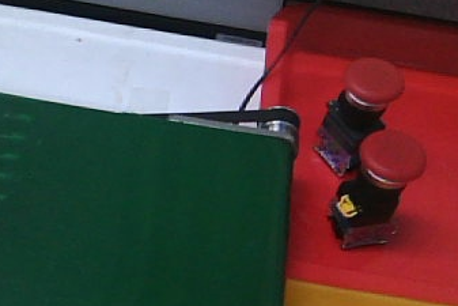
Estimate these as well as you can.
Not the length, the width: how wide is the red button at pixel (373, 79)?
~3.6 cm.
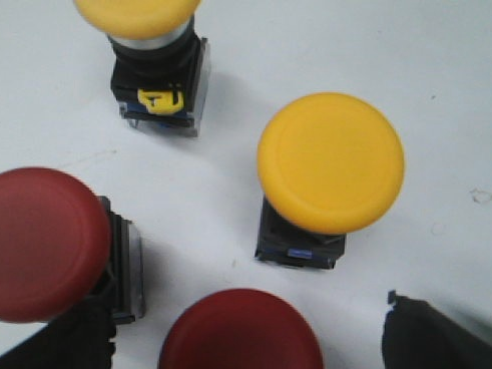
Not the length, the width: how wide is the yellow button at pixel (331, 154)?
~3.7 cm.
